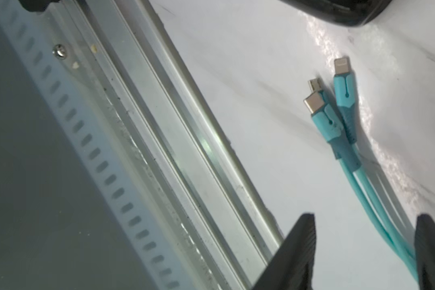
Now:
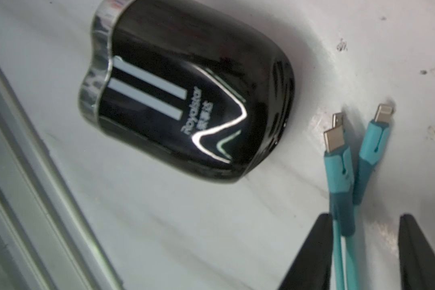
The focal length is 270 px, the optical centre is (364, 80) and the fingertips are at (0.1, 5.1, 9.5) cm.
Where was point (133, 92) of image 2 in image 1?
out of view
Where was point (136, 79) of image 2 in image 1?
out of view
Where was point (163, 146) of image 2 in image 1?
out of view
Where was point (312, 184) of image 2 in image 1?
[419, 47]
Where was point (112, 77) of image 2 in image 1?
out of view
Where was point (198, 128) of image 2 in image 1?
out of view
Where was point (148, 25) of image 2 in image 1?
out of view
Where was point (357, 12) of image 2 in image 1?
out of view
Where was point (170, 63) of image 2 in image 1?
out of view
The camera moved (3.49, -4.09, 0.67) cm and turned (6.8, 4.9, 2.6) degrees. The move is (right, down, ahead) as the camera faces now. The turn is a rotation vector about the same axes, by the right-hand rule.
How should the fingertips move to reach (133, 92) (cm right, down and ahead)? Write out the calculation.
Same point in image 1: out of view, so can't triangulate
Estimated depth ~ 8.6 cm
Right of the camera = (x - centre x) * depth / focal length = (133 - 364) * 8.6 / 270 = -7.4 cm
Down from the camera = (y - centre y) * depth / focal length = (92 - 80) * 8.6 / 270 = 0.4 cm
Offset = (right, down, depth) - fingertips = (-7.4, 0.4, 8.6) - (0.1, 5.1, 9.5) = (-7.5, -4.7, -0.9) cm
Is that point where the fingertips would close? no
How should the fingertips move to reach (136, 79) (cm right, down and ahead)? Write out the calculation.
Same point in image 1: out of view, so can't triangulate
Estimated depth ~ 8.6 cm
Right of the camera = (x - centre x) * depth / focal length = (136 - 364) * 8.6 / 270 = -7.3 cm
Down from the camera = (y - centre y) * depth / focal length = (79 - 80) * 8.6 / 270 = 0.0 cm
Offset = (right, down, depth) - fingertips = (-7.3, 0.0, 8.6) - (0.1, 5.1, 9.5) = (-7.4, -5.1, -0.9) cm
Is that point where the fingertips would close? no
